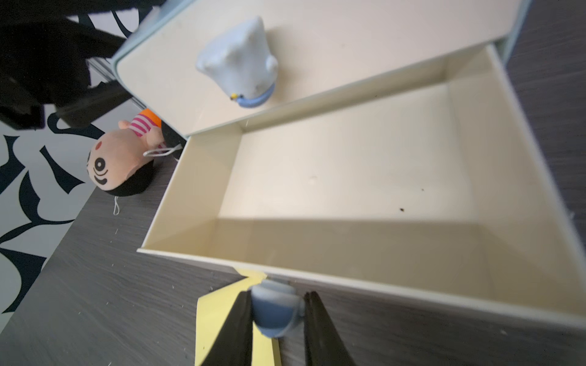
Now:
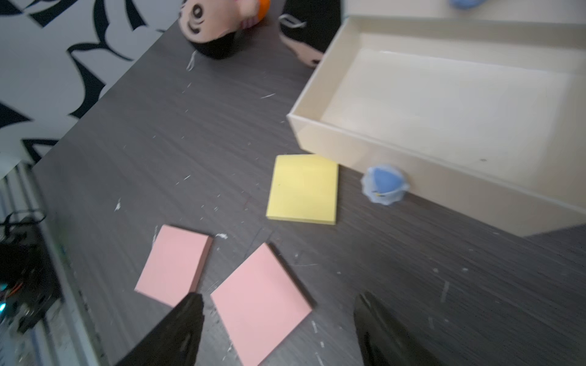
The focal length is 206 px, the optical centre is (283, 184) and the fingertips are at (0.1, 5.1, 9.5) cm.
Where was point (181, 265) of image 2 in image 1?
out of view
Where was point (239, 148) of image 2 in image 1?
[163, 298]
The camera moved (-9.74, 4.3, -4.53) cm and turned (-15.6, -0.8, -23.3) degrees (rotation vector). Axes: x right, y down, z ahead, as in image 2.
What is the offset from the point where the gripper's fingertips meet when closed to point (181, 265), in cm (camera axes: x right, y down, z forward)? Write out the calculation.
Same point in image 1: out of view, so can't triangulate
Depth ~ 24.6 cm
Right of the camera ~ -12.2 cm
Down from the camera ~ 9.0 cm
From the fingertips = (right, down, depth) - fingertips = (-12.2, 9.0, 24.6) - (0.1, 5.1, 9.5) = (-12.3, 3.9, 15.1) cm
Would closing now pinch that exact spot? no
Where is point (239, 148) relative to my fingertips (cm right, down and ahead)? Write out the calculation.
Same point in image 1: (163, 298)
Lens distortion: small
With the camera's turn undone = (163, 298) rotated by (15.6, 0.8, 23.3) degrees = (154, 184)
Disparity in x = 154 - 239 = -85 px
Pixels from centre = 154 - 283 = -129 px
Depth = (focal length * move right - pixels from centre * move ahead) / disparity = (206 * (-9.74) - (-129) * (-4.53)) / (-85) = (-2006.44 - 584.37) / (-85) = -2590.81 / (-85) = 30.5 cm
Right of the camera ~ -6.4 cm
Down from the camera ~ -4.9 cm
From the fingertips = (right, down, depth) - fingertips = (-6.4, -4.9, 30.5) - (0.1, 5.1, 9.5) = (-6.5, -10.0, 21.0) cm
Would closing now pinch that exact spot? no
